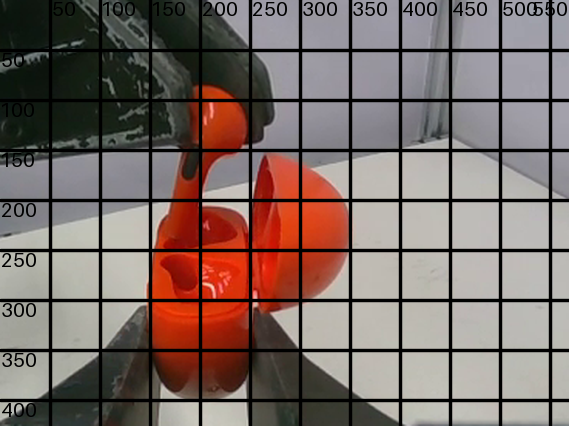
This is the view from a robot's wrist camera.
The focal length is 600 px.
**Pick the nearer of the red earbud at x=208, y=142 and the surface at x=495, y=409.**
The red earbud at x=208, y=142

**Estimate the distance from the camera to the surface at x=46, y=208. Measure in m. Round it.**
0.77 m

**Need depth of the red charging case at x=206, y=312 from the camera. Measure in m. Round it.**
0.11 m

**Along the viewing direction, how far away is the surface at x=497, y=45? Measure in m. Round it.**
0.83 m

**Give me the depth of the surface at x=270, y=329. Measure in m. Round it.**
0.13 m

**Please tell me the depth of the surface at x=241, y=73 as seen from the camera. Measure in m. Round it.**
0.13 m

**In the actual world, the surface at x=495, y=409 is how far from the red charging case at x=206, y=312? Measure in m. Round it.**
0.41 m

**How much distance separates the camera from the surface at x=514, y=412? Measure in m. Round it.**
0.46 m

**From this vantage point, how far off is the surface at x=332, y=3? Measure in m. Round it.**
0.81 m

